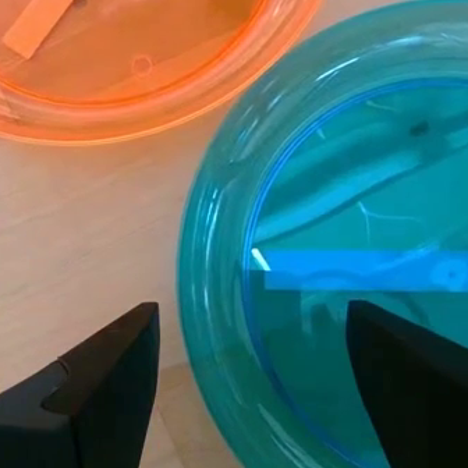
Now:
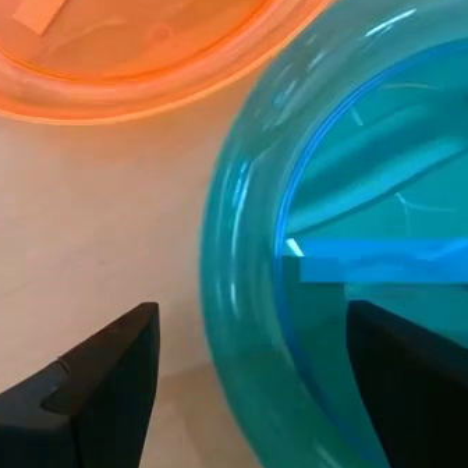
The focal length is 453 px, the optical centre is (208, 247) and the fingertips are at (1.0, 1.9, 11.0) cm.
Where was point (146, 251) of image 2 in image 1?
[126, 261]
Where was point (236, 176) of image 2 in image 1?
[208, 199]
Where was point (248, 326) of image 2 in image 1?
[220, 329]
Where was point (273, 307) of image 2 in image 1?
[243, 312]
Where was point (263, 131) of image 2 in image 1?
[230, 165]
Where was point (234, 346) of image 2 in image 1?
[208, 347]
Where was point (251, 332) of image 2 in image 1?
[223, 334]
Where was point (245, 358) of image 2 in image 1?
[218, 359]
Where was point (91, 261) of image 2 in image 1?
[72, 272]
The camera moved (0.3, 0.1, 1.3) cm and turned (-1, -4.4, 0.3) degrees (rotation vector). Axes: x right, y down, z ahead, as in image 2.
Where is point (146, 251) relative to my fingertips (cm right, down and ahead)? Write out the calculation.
In image 1: (126, 261)
Lens distortion: small
Without the rotation = (126, 261) rotated by (1, 4.4, -0.3) degrees = (162, 253)
Disparity in x = 162 - 146 = 16 px
Pixels from centre = 162 - 208 = -46 px
Depth = (focal length × move right - pixels from centre × move ahead) / disparity = (453 × 0.3 - (-46) × 1.3) / 16 = (135.9 - (-59.8)) / 16 = 195.7 / 16 = 12.2 cm
Right of the camera = (x - centre x) × depth / focal length = (146 - 208) × 12.2 / 453 = -1.7 cm
Down from the camera = (y - centre y) × depth / focal length = (251 - 247) × 12.2 / 453 = 0.1 cm
From the fingertips = (right, down, depth) - fingertips = (-1.7, 0.1, 12.2) - (1.0, 1.9, 11.0) = (-2.7, -1.8, 1.2) cm
Between the fingers? no
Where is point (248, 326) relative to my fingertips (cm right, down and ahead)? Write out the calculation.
In image 1: (220, 329)
Lens distortion: small
Without the rotation = (220, 329) rotated by (1, 4.4, -0.3) degrees = (255, 321)
Disparity in x = 255 - 248 = 7 px, too small to triangulate
Depth ≈ 11.7 cm
Right of the camera = (x - centre x) × depth / focal length = (248 - 208) × 11.7 / 453 = 1.0 cm
Down from the camera = (y - centre y) × depth / focal length = (326 - 247) × 11.7 / 453 = 2.0 cm
From the fingertips = (right, down, depth) - fingertips = (1.0, 2.0, 11.7) - (1.0, 1.9, 11.0) = (0.0, 0.1, 0.7) cm
Between the fingers? maybe
